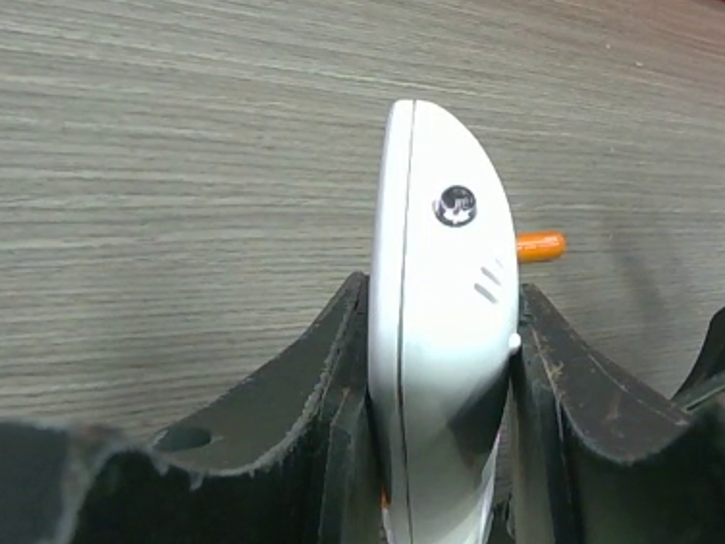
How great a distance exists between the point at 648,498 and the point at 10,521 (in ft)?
0.111

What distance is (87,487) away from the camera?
3.8 centimetres

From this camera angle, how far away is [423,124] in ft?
0.333

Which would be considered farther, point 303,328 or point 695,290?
point 695,290

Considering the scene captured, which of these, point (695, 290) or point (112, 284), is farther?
point (695, 290)

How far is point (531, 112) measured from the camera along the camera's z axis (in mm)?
313

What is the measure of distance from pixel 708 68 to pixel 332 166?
0.271 metres

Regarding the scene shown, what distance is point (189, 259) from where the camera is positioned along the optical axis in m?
0.217

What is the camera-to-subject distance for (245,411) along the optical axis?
8.9 centimetres

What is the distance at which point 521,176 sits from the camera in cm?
29.5

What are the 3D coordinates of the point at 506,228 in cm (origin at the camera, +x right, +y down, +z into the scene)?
(1.9, -0.6, 9.9)

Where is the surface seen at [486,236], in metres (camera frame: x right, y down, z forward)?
(0.016, -0.005, 0.096)

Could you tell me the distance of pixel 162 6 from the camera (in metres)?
0.248

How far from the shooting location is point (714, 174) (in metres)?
0.363

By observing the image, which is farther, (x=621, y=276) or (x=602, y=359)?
(x=621, y=276)

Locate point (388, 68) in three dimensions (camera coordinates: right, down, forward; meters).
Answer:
(0.010, -0.077, 0.284)

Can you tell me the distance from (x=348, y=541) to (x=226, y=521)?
1.76 inches

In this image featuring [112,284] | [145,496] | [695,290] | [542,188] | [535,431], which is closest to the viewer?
[145,496]

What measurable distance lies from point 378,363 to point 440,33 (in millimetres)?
239

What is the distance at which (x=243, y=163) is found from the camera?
238 mm

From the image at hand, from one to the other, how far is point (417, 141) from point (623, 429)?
1.77 inches

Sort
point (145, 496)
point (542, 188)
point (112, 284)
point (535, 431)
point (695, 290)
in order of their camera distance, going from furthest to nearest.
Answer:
point (695, 290)
point (542, 188)
point (112, 284)
point (535, 431)
point (145, 496)

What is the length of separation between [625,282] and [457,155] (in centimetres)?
22.0
